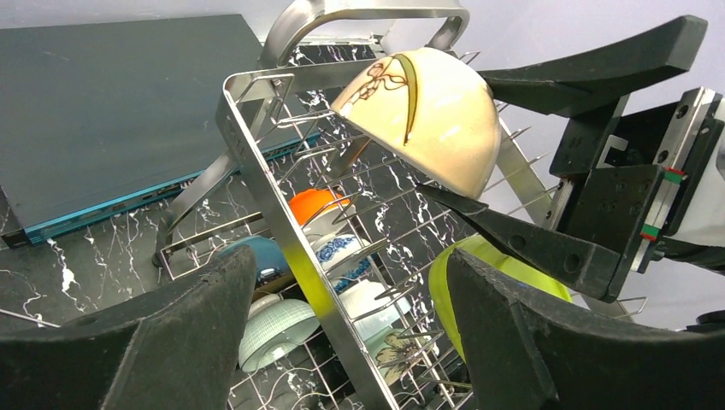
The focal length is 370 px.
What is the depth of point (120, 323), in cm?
7.0
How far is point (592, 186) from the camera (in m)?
0.188
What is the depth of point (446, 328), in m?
0.265
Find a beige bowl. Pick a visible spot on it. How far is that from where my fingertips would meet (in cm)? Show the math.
Where the fingertips would meet: at (349, 252), depth ~ 14.9 cm
Beige bowl: at (416, 102), depth ~ 19.8 cm
Ahead = object depth - fingertip depth = 19.8 - 14.9 = 4.9 cm
Right of the fingertips ~ 3.5 cm
Down from the fingertips ~ -7.5 cm
Straight-line distance = sqrt(ahead**2 + right**2 + down**2) = sqrt(4.9**2 + 3.5**2 + (-7.5)**2) = 9.6 cm
